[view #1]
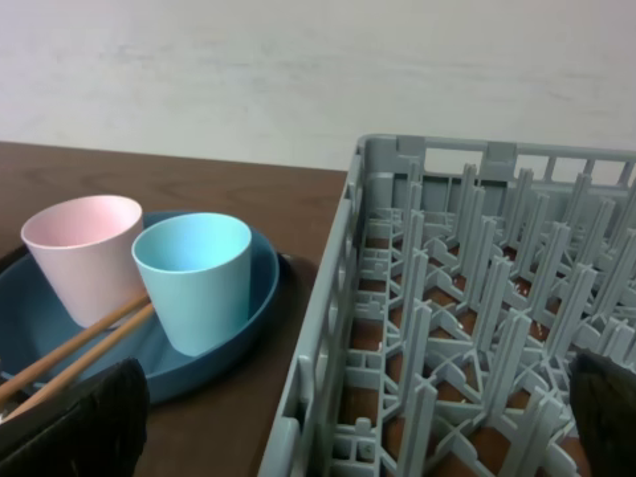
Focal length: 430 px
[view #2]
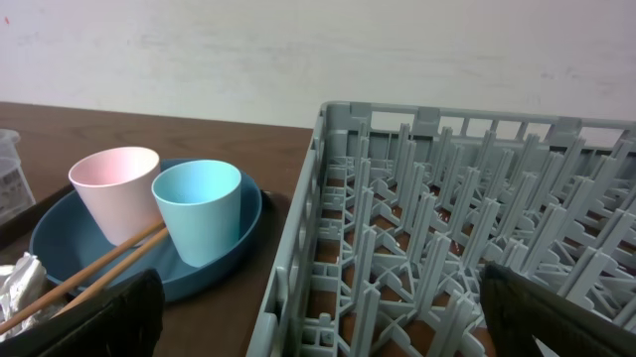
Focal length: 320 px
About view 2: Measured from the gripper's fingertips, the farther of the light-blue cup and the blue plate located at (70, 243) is the blue plate.
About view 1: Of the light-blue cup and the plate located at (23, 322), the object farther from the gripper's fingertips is the plate.
